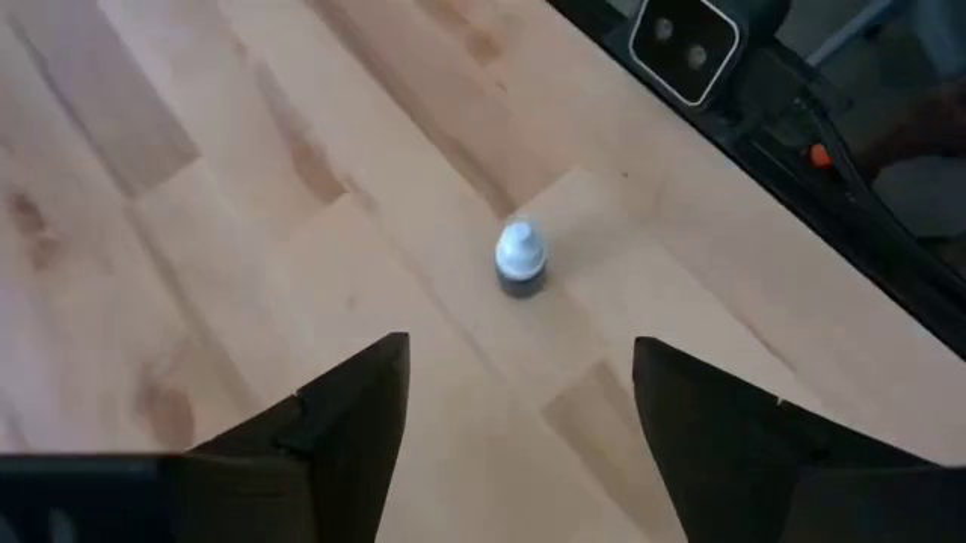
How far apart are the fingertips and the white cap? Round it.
6 cm
